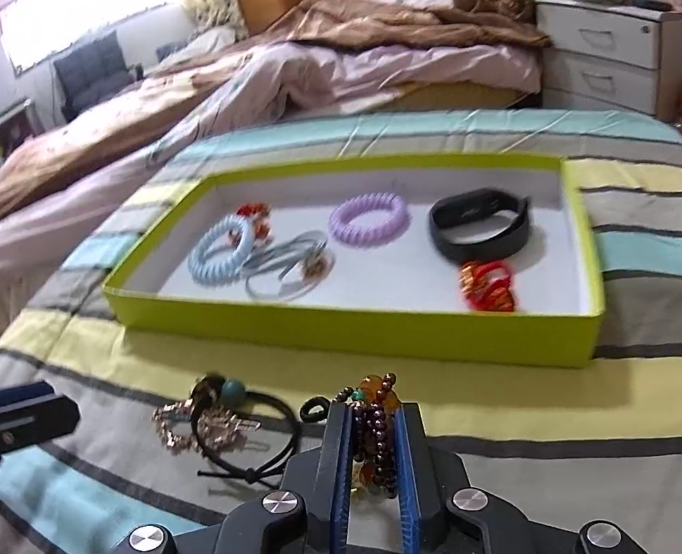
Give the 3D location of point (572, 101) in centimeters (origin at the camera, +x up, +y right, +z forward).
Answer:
(55.5, 69.5, 111.4)

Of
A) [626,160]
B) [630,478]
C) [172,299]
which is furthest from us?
[626,160]

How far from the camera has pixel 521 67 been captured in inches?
41.66

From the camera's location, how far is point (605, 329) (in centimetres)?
18.1

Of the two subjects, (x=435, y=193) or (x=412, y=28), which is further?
(x=412, y=28)

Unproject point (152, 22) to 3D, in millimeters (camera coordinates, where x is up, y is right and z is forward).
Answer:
(1735, -1291, 2365)

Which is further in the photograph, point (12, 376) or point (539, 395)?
point (12, 376)

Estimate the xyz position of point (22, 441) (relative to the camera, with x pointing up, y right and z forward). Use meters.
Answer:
(-0.064, -0.135, 0.135)

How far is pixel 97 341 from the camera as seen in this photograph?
262 millimetres

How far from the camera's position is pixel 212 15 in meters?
2.437

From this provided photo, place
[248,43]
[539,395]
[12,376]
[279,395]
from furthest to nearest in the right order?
1. [248,43]
2. [12,376]
3. [279,395]
4. [539,395]

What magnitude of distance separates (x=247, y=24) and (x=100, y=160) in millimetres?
2243

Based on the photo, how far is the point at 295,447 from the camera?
0.175 metres

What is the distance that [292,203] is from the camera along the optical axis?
33.8cm

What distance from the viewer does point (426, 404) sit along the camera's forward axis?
7.00 inches

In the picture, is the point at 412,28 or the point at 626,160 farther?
the point at 412,28

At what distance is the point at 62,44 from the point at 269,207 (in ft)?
9.686

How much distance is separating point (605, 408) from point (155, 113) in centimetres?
104.3

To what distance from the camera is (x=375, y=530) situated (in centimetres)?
13.9

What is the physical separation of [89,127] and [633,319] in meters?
1.667

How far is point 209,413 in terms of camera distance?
0.191 metres

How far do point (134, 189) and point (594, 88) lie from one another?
1.214 m

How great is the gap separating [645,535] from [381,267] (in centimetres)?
19.5
